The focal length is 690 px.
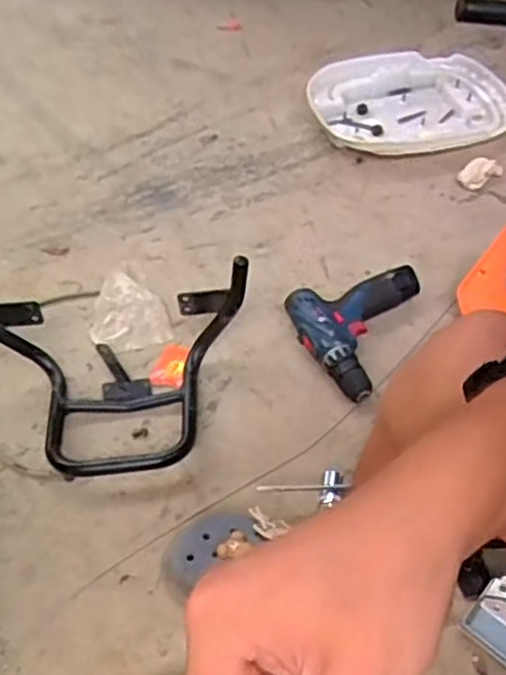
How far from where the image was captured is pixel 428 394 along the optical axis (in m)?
0.340

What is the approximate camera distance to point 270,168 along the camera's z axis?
125.5 centimetres

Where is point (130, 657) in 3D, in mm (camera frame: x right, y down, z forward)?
(-125, 330, 688)

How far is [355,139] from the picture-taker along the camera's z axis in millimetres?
1279

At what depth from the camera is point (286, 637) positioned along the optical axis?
0.628ft

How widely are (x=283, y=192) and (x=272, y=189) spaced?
0.062 ft

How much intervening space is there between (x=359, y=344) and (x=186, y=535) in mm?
366

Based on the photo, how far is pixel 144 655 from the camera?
688 mm

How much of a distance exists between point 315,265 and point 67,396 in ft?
1.378

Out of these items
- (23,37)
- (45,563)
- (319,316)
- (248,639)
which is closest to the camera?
(248,639)

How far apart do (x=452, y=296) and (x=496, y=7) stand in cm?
49.2

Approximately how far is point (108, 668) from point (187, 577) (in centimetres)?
11.9

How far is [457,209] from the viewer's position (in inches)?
46.38

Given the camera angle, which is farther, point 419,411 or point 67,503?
point 67,503

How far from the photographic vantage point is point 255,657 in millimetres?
196

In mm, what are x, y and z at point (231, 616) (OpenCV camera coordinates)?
(-6, 83, 197)

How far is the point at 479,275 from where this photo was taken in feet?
3.251

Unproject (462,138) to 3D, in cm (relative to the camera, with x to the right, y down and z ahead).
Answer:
(39.0, -35.7, 128.8)

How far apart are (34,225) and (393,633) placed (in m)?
1.078

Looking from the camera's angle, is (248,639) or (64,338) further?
(64,338)

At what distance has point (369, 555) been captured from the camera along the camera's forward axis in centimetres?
19.8

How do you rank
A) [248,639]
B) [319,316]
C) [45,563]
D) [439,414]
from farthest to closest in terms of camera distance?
[319,316] > [45,563] > [439,414] > [248,639]

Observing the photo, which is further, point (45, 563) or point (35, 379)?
point (35, 379)
